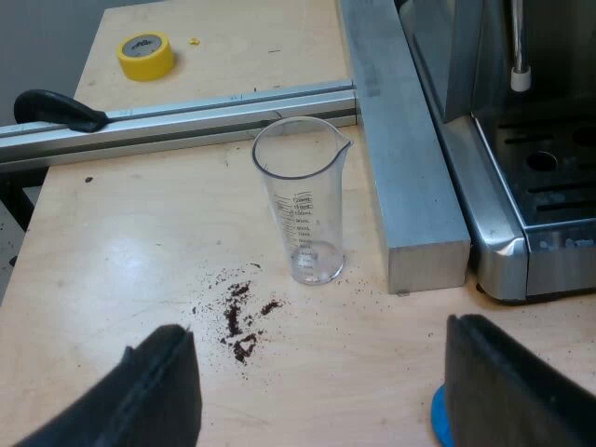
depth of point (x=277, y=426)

It's 34.3 cm away.

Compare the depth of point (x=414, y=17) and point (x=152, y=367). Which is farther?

It would be point (x=414, y=17).

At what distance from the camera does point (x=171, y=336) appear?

Its depth is about 10.7 cm.

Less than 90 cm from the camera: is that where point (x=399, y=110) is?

Yes.

